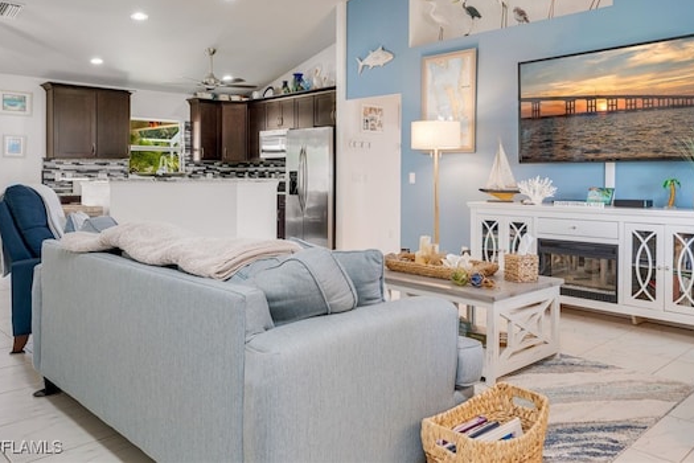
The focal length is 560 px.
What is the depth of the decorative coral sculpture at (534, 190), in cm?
456.6
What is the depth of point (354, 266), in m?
1.94
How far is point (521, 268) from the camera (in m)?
3.15
